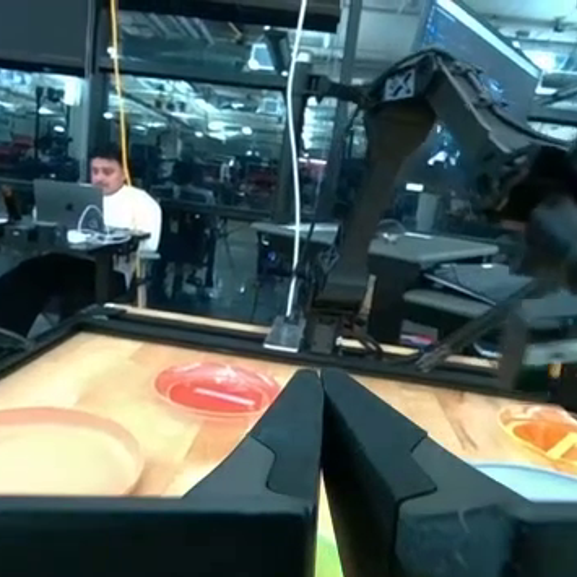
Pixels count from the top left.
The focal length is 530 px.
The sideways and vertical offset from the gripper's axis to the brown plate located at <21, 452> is 23.1 centimetres to the left and 23.6 centimetres down.
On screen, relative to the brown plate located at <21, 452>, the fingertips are higher.
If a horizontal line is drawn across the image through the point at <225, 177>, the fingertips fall below it.
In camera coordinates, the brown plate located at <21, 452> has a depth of 47.1 centimetres.
